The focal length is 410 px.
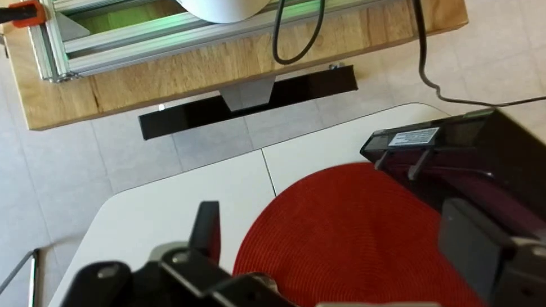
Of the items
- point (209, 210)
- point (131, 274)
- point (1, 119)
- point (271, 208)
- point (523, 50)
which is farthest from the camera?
point (523, 50)

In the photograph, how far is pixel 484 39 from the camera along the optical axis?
4.411ft

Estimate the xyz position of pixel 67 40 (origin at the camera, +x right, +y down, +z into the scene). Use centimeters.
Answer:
(-26.0, -14.2, 51.3)

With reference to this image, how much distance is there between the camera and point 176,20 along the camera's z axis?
1.703 ft

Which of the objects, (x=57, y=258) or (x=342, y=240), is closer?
(x=342, y=240)

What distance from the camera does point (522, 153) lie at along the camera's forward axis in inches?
11.22

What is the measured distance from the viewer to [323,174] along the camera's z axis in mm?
561

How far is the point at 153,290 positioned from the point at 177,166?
46.51 inches

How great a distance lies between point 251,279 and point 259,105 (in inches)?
41.66

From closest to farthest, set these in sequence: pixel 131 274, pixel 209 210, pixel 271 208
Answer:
pixel 131 274
pixel 209 210
pixel 271 208

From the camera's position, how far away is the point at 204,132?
1261mm

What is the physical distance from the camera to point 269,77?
0.605 m

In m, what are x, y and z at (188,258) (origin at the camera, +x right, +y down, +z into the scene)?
(-0.023, 0.029, 0.113)

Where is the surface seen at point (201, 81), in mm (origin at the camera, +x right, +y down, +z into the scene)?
(-96, -97, 554)

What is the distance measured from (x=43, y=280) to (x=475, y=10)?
159.5cm

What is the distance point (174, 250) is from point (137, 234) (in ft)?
1.553

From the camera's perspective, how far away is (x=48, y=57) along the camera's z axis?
51.0cm

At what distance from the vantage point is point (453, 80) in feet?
4.386

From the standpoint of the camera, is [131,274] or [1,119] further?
[1,119]

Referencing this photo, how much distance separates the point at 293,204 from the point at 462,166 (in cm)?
26.6

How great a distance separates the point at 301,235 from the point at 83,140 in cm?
93.8

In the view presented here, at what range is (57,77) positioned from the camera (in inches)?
20.24

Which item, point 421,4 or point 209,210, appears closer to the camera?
point 209,210
